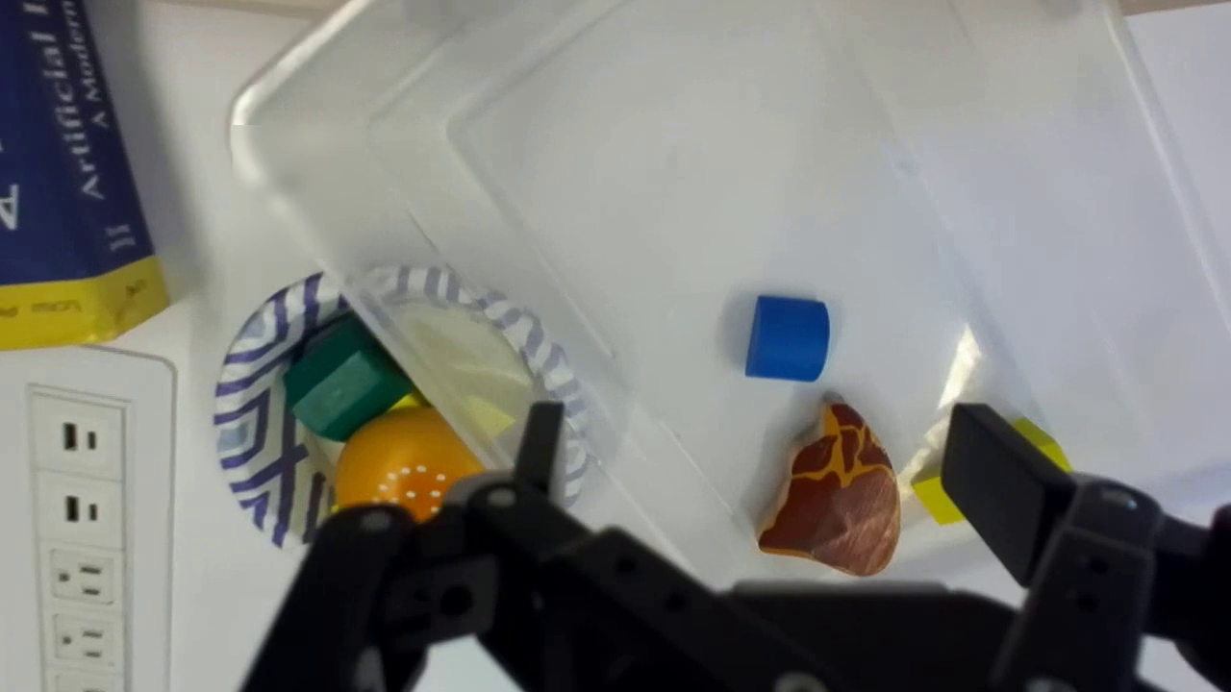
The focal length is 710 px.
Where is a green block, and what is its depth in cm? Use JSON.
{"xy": [351, 380], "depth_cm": 27.5}
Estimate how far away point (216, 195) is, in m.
0.285
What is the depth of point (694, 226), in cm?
29.5
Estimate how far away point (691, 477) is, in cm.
33.7
